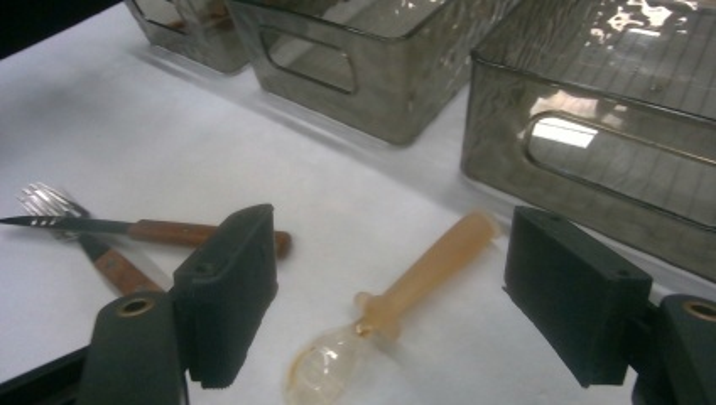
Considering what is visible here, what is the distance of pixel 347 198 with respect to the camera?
0.224 m

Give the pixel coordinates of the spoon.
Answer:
(397,304)

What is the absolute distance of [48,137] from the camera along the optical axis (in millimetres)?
309

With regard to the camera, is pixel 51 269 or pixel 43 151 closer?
pixel 51 269

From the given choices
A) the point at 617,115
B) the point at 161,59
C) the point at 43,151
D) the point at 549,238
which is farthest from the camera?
the point at 161,59

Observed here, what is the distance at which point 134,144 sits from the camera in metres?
0.287

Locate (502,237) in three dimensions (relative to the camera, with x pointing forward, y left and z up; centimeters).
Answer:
(19.4, -7.7, -1.8)

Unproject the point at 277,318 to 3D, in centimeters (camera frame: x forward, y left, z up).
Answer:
(18.3, 4.0, -5.8)

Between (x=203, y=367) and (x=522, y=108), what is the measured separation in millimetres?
154

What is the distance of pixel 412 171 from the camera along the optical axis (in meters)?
0.230

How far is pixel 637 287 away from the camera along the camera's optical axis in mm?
65

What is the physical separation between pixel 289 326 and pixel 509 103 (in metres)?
0.146

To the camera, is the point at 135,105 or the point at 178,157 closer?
the point at 178,157

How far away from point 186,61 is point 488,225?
0.324m

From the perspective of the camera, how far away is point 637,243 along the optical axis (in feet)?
0.565

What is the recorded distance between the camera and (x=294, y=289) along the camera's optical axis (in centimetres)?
19.2

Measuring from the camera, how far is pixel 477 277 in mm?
182

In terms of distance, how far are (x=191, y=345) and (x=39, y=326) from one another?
0.199 meters
